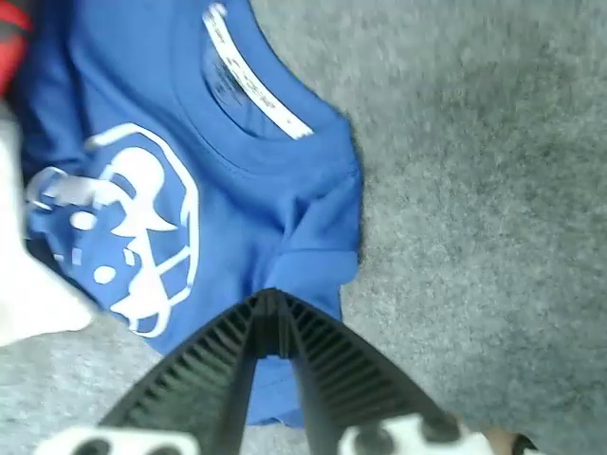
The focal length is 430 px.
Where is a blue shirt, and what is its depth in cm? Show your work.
Location: (248, 191)
Edges: (26, 176), (359, 176)
Size in pixels = 359 - 26 = 333 px
True size ≈ 19.3 cm
Distance from the camera = focal length * true size / size in pixels = 430 * 19.3 / 333 = 24.9 cm
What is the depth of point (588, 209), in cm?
22.7
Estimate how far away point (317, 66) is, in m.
0.24
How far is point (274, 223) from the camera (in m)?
0.24
